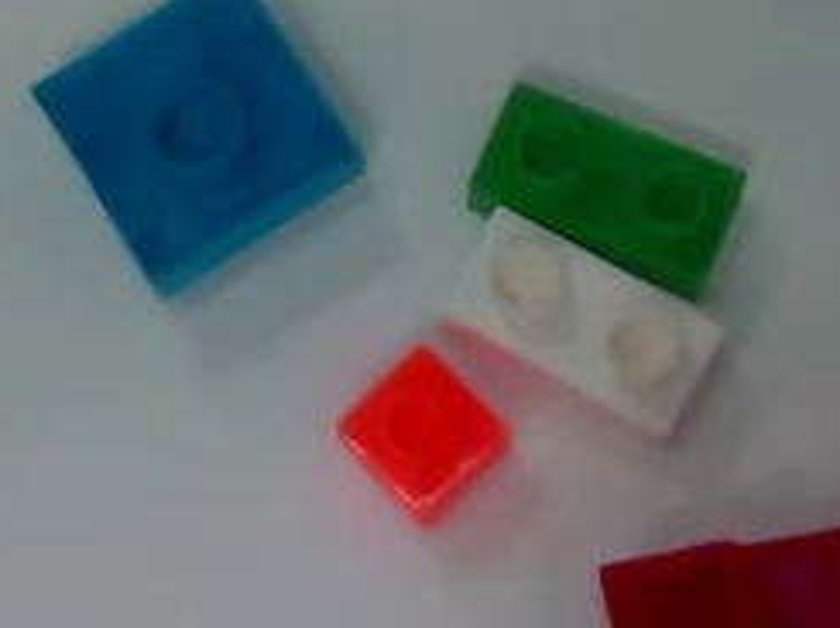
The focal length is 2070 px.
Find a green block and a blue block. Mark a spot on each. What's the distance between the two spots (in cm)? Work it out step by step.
Green block: at (649, 204), depth ≈ 25.4 cm
Blue block: at (207, 138), depth ≈ 26.4 cm
Offset across the image ≈ 5.5 cm
Depth offset = 26.4 − 25.4 = 1.0 cm
Total distance = √(offset across the image² + depth offset²) = √(5.5² + 1.0²) = 5.6 cm
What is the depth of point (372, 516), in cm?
25.2
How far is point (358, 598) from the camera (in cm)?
24.9
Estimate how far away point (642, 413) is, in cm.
24.9
